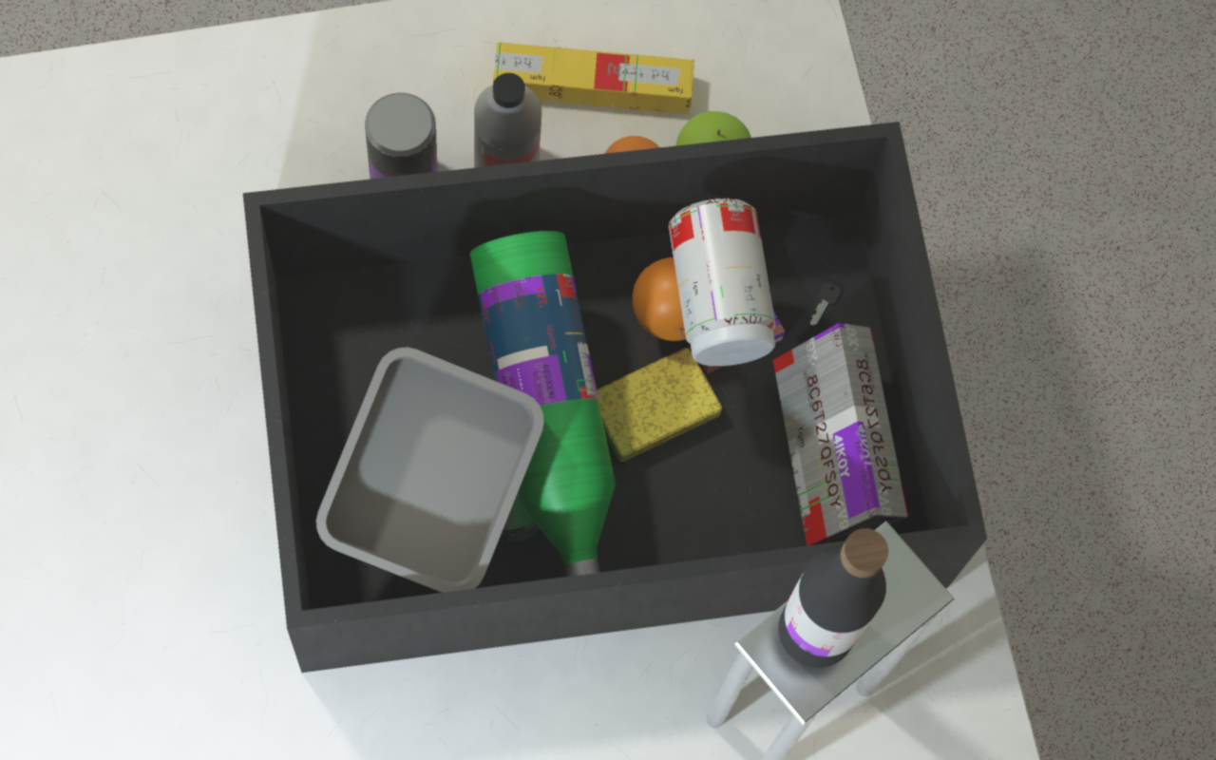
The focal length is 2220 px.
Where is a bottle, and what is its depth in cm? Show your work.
Location: (835, 599)
Endpoints: (802, 573), (870, 620)
Apparent size = √((870 - 802)² + (620 - 573)²) = 83 px
Actual size ≈ 5.8 cm
Distance from the camera = focal length × actual size / apparent size = 2220 × 5.8 / 83 = 155.1 cm
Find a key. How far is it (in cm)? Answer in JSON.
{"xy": [826, 299], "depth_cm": 215.3}
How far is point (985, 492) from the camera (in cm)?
277.8
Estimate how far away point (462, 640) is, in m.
1.98
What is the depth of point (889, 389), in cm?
212.9
